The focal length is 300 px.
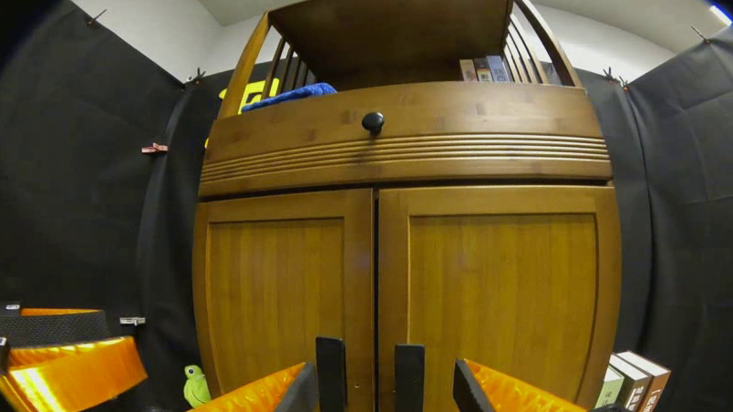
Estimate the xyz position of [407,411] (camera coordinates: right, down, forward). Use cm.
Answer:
(3.8, 23.0, 22.0)

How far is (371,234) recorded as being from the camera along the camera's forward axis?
0.312 m

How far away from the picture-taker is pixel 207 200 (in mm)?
390

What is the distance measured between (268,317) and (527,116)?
421 millimetres

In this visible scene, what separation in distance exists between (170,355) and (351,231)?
0.956 meters

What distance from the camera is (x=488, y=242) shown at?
0.906 feet

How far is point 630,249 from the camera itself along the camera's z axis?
683 mm

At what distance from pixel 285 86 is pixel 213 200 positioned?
60.2 cm

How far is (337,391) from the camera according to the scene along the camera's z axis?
248mm

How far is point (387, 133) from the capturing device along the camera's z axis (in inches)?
13.23

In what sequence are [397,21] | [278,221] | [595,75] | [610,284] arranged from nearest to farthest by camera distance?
[610,284], [278,221], [397,21], [595,75]

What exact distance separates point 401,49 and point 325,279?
0.761 meters

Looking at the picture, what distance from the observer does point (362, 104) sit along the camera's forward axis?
360mm

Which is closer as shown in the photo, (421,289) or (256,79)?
(421,289)

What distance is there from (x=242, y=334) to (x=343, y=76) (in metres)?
0.872

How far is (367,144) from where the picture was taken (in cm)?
33.9

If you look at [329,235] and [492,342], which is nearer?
[492,342]

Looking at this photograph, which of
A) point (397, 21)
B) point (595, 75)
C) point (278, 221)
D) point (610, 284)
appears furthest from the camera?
point (595, 75)

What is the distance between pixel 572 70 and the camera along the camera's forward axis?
30.7 cm

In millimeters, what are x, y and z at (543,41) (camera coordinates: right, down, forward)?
(298, -340, 364)

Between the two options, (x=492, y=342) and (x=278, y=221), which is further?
(x=278, y=221)

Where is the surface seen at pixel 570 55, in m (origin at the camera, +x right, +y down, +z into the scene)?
(0.982, -0.899, 1.007)

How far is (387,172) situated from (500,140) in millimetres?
135
